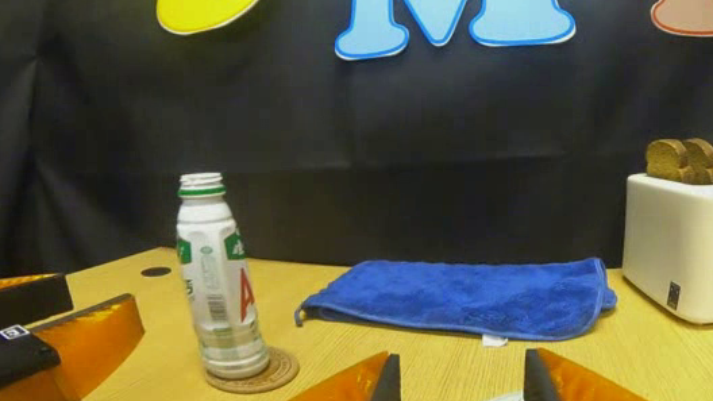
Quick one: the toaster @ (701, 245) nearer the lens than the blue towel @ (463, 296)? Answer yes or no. Yes.
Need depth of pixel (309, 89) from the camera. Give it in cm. 68.1 centimetres.
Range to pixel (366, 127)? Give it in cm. 66.5 centimetres.
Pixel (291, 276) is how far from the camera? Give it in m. 0.697 metres.
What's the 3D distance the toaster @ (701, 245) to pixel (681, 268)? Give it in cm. 4.4 centimetres.
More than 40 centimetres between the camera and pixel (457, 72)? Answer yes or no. Yes.
